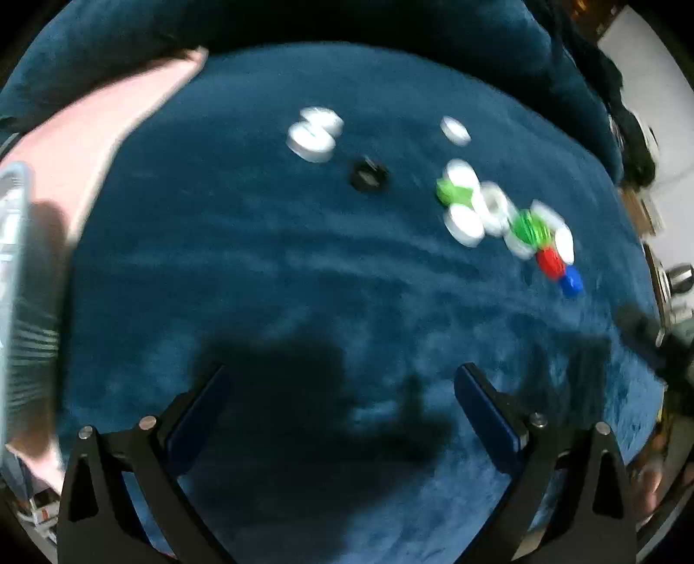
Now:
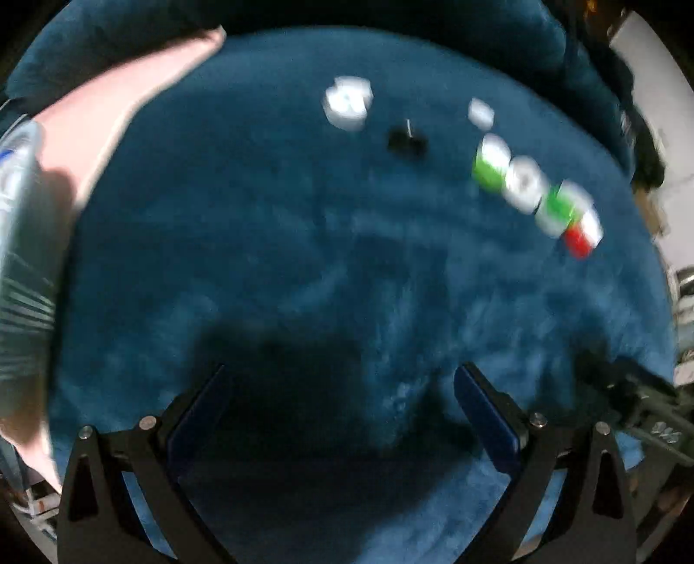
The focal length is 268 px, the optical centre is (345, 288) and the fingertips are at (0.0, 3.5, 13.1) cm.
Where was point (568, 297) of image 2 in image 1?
[534, 321]
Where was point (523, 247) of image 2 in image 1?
[485, 274]
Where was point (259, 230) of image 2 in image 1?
[230, 270]
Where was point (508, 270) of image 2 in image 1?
[468, 299]
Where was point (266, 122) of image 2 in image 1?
[236, 158]
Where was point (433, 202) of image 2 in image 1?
[393, 236]
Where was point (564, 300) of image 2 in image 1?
[529, 324]
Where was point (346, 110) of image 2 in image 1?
[311, 144]
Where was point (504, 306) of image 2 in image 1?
[462, 334]
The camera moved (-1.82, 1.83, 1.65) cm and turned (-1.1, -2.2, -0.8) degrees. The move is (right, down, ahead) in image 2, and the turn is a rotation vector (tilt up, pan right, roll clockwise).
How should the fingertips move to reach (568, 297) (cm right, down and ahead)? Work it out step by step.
Same point in image 1: (534, 321)
Lens distortion: too large to triangulate
Depth ≈ 16.8 cm
Right of the camera ≈ 18.9 cm
Down from the camera ≈ 0.8 cm
Offset = (right, down, depth) - fingertips = (18.9, 0.8, 16.8) - (0.0, 3.5, 13.1) = (18.9, -2.7, 3.7) cm
Between the fingers? no
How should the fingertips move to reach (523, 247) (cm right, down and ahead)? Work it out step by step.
Same point in image 1: (485, 274)
Lens distortion: too large to triangulate
Depth ≈ 17.6 cm
Right of the camera ≈ 14.1 cm
Down from the camera ≈ -3.3 cm
Offset = (right, down, depth) - fingertips = (14.1, -3.3, 17.6) - (0.0, 3.5, 13.1) = (14.1, -6.8, 4.5) cm
Between the fingers? no
